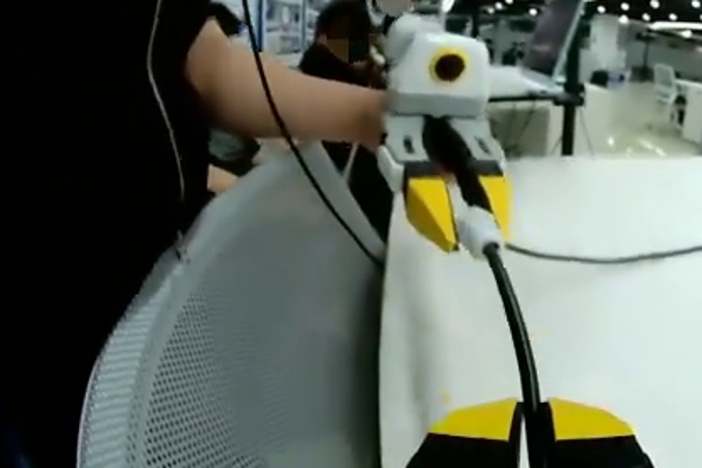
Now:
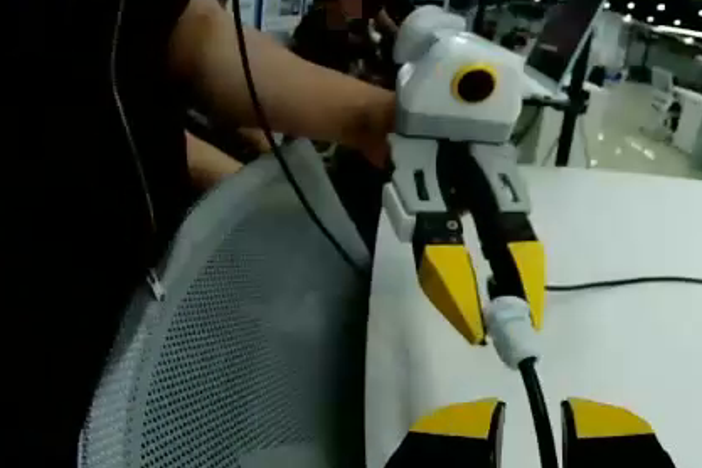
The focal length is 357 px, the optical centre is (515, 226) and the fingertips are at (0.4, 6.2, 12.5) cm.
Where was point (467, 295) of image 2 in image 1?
[442, 210]
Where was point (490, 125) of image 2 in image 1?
[465, 100]
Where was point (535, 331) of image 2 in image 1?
[498, 229]
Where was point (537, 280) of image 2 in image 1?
[502, 200]
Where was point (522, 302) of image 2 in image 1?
[489, 213]
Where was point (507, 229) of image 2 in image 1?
[479, 170]
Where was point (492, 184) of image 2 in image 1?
[468, 143]
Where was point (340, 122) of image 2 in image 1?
[346, 121]
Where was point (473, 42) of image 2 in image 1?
[448, 36]
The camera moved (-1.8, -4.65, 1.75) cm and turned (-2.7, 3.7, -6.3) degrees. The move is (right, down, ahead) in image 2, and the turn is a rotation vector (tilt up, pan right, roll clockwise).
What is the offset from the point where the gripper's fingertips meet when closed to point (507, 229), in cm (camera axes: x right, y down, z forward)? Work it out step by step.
Same point in image 1: (479, 170)
Lens distortion: small
Without the rotation = (479, 170) rotated by (2.7, -3.7, 6.3) degrees = (463, 147)
Parallax in y = 147 - 229 = -82 px
Pixels from centre = 147 - 226 = -79 px
Depth = (focal length * move down - pixels from centre * move ahead) / parallax = (357 * (-4.65) - (-79) * 1.75) / (-82) = (-1660.05 - (-138.25)) / (-82) = -1521.8 / (-82) = 18.6 cm
Right of the camera = (x - centre x) * depth / focal length = (507 - 515) * 18.6 / 357 = -0.4 cm
Down from the camera = (y - centre y) * depth / focal length = (229 - 226) * 18.6 / 357 = 0.2 cm
From the fingertips = (right, down, depth) - fingertips = (-0.4, 0.2, 18.6) - (0.4, 6.2, 12.5) = (-0.8, -6.0, 6.1) cm
If I closed now, would that point be between the fingertips? no
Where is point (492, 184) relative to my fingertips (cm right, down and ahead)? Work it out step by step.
Same point in image 1: (468, 143)
Lens distortion: small
Without the rotation = (468, 143) rotated by (2.7, -3.7, 6.3) degrees = (454, 118)
Parallax in y = 118 - 184 = -66 px
Pixels from centre = 118 - 226 = -108 px
Depth = (focal length * move down - pixels from centre * move ahead) / parallax = (357 * (-4.65) - (-108) * 1.75) / (-66) = (-1660.05 - (-189)) / (-66) = -1471.05 / (-66) = 22.3 cm
Right of the camera = (x - centre x) * depth / focal length = (492 - 515) * 22.3 / 357 = -1.4 cm
Down from the camera = (y - centre y) * depth / focal length = (184 - 226) * 22.3 / 357 = -2.6 cm
From the fingertips = (right, down, depth) - fingertips = (-1.4, -2.6, 22.3) - (0.4, 6.2, 12.5) = (-1.8, -8.8, 9.8) cm
If I closed now, would that point be between the fingertips? no
